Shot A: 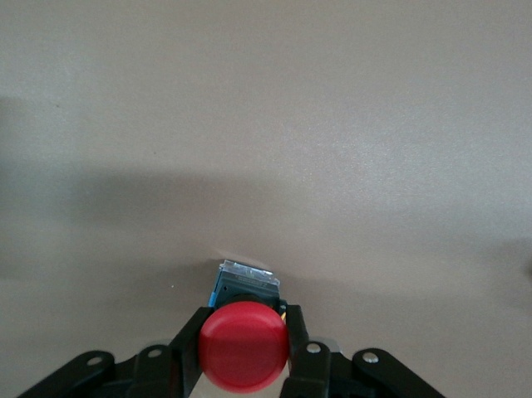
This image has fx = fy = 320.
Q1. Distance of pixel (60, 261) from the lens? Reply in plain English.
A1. It's about 19.8 cm away.

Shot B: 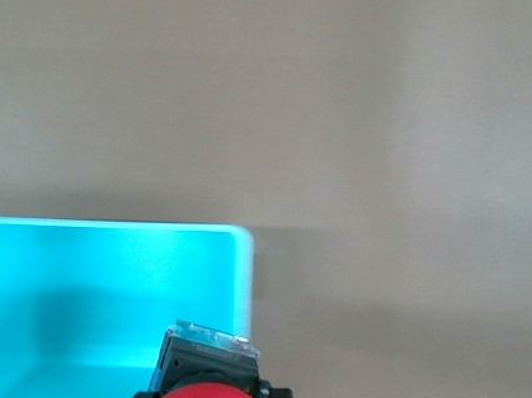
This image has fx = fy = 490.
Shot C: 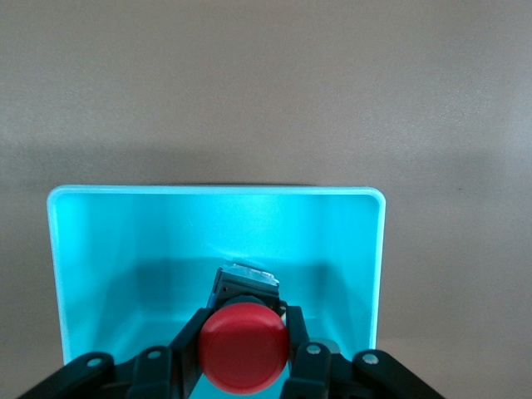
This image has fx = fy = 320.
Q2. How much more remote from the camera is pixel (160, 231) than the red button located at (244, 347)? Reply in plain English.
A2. Pixel (160, 231) sits 7.7 cm further back.

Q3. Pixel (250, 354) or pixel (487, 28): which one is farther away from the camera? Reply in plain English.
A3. Pixel (487, 28) sits farther back.

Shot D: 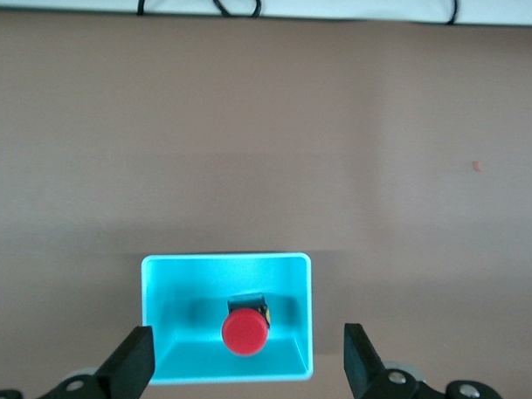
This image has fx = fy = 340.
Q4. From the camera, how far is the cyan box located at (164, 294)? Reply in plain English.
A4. Close to 33.3 cm.

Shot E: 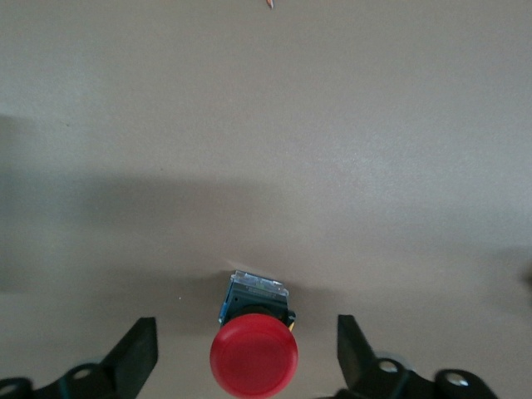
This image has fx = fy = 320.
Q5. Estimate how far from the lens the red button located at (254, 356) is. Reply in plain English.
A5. Somewhere near 13.5 cm.

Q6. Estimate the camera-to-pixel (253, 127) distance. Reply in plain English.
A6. 20.4 cm or so.

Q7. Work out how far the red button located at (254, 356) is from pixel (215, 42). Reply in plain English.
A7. Somewhere around 17.7 cm.

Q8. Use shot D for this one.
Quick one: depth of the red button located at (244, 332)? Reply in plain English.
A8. It's 27.5 cm away.

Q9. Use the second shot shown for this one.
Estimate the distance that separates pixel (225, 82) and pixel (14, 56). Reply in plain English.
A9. Straight line: 12.8 cm.

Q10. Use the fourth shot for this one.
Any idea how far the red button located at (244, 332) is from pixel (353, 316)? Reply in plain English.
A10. About 13.9 cm, straight-line.

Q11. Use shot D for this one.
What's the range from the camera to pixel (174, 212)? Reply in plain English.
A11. 35.7 cm.

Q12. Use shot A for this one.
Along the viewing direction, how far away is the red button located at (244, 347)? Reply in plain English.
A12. It's about 12.7 cm away.

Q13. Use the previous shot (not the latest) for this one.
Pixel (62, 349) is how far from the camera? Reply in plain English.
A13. 34.9 cm.

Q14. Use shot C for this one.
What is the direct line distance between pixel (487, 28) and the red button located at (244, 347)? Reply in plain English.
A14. About 23.0 cm apart.

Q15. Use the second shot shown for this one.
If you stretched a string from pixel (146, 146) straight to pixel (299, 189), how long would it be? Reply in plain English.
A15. Roughly 9.7 cm.

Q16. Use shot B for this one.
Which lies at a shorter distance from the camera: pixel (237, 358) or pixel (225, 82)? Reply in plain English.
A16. Pixel (237, 358), by the look of it.

